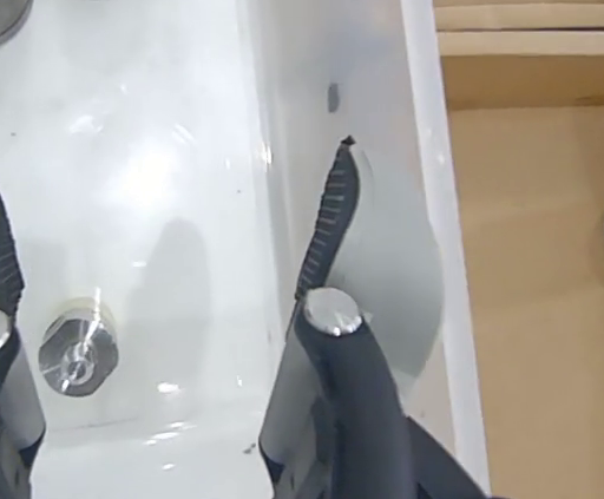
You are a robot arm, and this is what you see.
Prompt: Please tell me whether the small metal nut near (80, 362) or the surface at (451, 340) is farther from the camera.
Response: Farther: the small metal nut near (80, 362)

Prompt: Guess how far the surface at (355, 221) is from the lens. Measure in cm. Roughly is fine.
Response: Estimated at 11 cm.

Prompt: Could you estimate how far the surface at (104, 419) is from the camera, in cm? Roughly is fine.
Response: It's about 22 cm away.

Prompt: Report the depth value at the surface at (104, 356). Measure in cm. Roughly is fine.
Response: 21 cm, roughly.

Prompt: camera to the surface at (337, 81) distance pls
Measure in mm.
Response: Approximately 182 mm.

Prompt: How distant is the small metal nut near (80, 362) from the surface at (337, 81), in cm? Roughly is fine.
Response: I get 14 cm.

